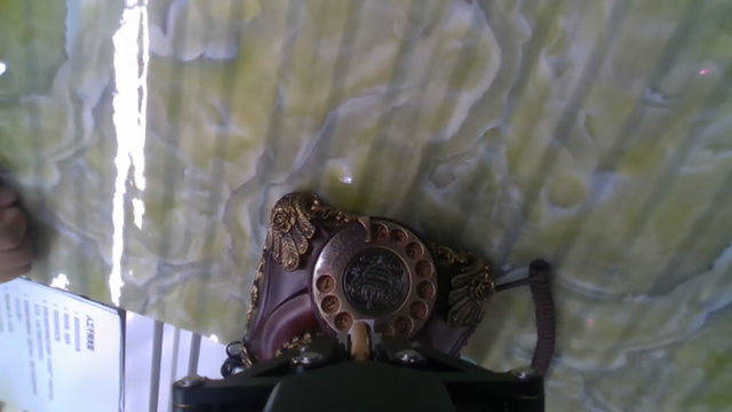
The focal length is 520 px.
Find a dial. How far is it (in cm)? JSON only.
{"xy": [375, 280], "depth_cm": 33.9}
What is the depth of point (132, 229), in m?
0.465
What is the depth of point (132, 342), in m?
0.535
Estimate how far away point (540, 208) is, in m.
0.387
